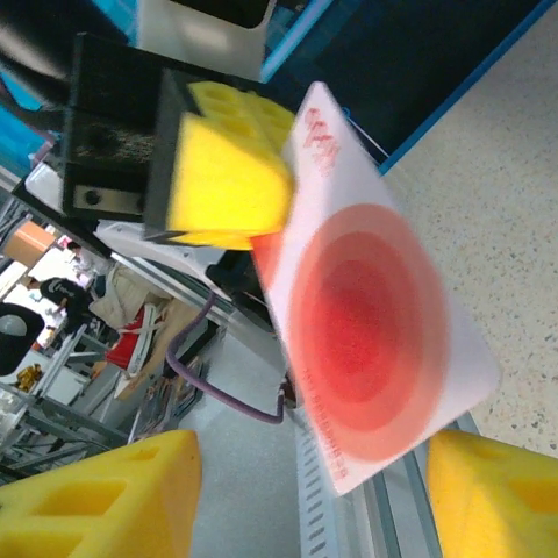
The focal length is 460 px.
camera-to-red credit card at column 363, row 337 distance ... 9.4 cm
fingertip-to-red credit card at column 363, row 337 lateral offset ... right by 1.0 cm
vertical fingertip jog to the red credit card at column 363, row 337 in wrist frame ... up by 2.1 cm
